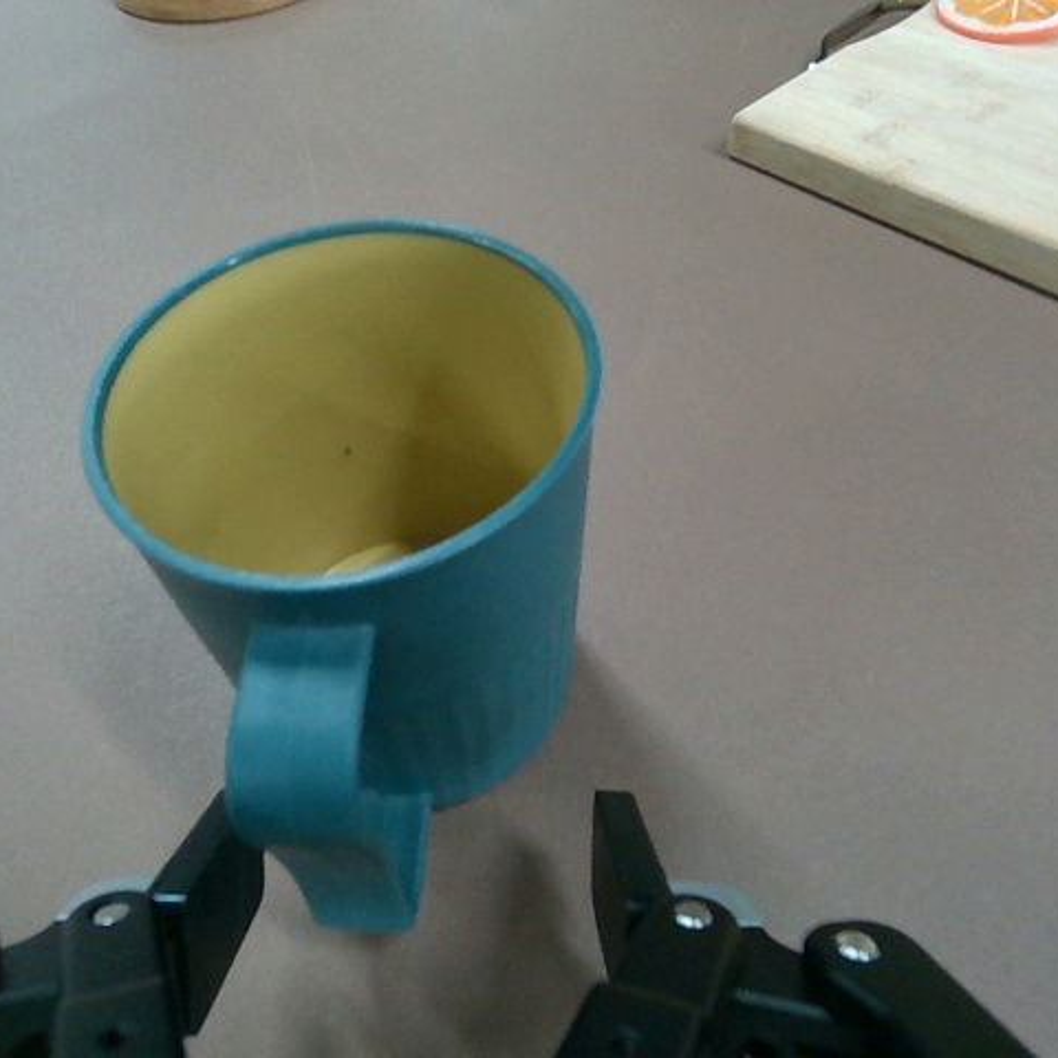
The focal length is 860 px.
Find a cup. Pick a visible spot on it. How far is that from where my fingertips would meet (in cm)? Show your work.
Where the fingertips would meet: pixel (425, 861), depth ~ 16.4 cm
Cup: pixel (336, 430), depth ~ 18.8 cm
Ahead = object depth - fingertip depth = 18.8 - 16.4 = 2.4 cm
Right of the fingertips ~ -2.1 cm
Down from the fingertips ~ -8.6 cm
Distance = sqrt(ahead**2 + right**2 + down**2) = sqrt(2.4**2 + (-2.1)**2 + (-8.6)**2) = 9.2 cm
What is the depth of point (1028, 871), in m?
0.17
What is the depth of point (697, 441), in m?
0.25
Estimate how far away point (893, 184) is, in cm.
30.0
